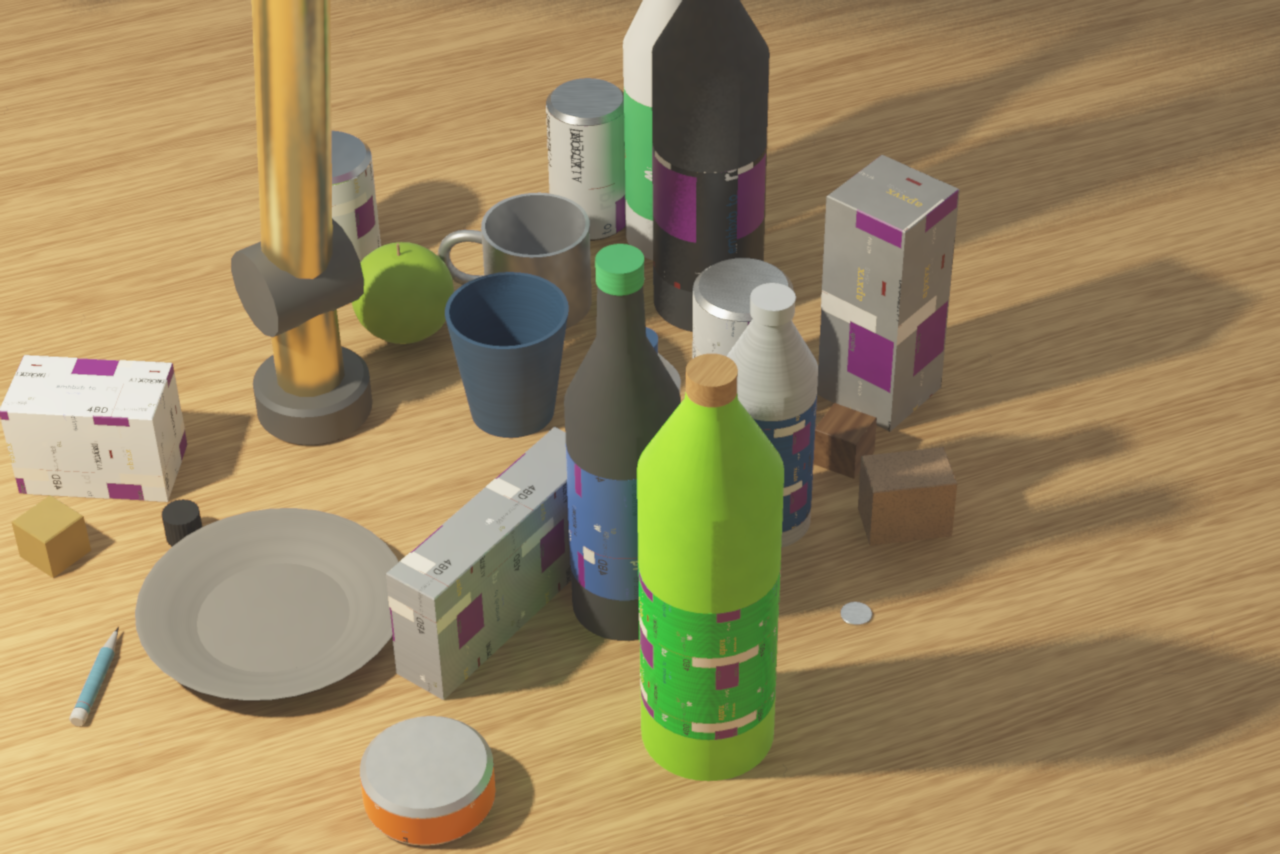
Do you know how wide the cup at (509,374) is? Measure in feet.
0.3 feet
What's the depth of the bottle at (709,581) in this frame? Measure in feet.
4.8 feet
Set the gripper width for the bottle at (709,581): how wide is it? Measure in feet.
0.3 feet
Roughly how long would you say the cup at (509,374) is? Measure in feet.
0.4 feet
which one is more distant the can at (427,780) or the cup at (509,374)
the cup
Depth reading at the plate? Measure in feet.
5.6 feet
